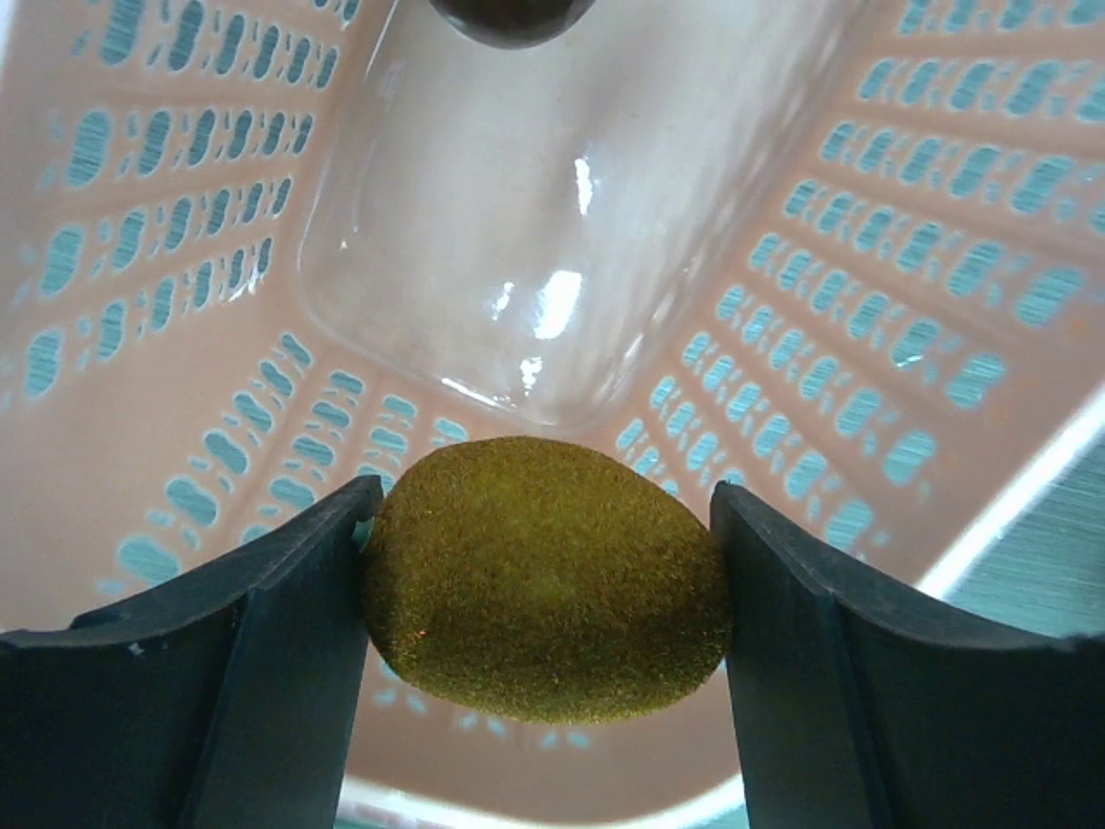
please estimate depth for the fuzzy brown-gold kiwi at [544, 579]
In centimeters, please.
10.8
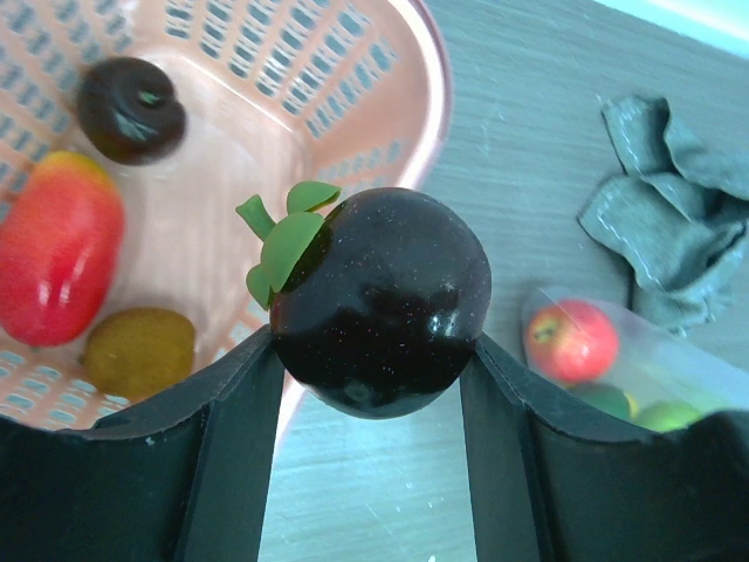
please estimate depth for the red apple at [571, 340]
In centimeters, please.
41.6
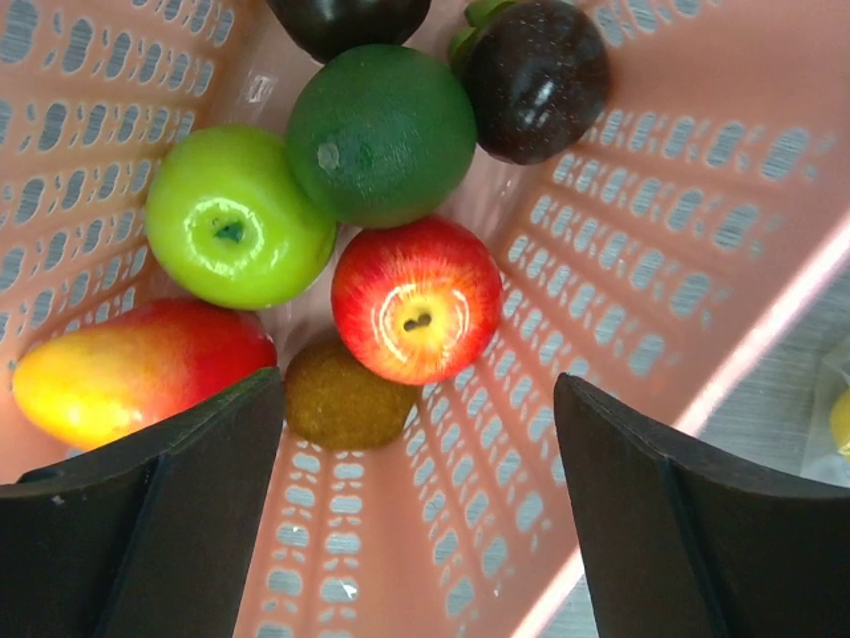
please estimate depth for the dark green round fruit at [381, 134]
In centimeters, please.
16.8
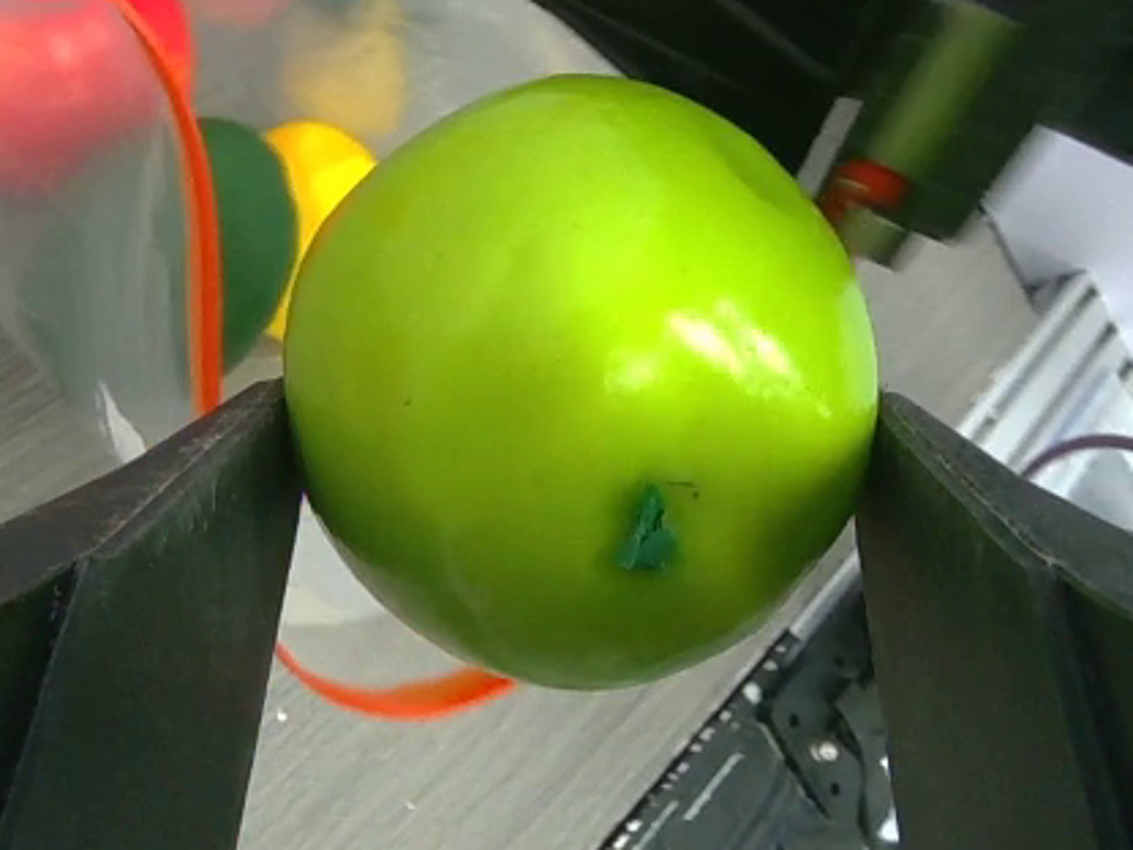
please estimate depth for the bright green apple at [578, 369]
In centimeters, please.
11.2
